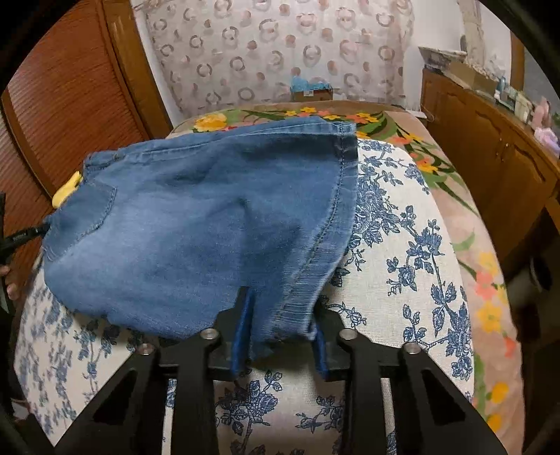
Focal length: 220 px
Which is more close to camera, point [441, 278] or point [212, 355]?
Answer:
point [212, 355]
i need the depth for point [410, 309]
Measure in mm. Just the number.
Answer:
115
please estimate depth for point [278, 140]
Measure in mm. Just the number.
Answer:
170
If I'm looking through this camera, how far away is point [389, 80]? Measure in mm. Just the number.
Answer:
1291
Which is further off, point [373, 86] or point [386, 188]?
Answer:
point [373, 86]
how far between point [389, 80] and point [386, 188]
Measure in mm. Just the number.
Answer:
1879
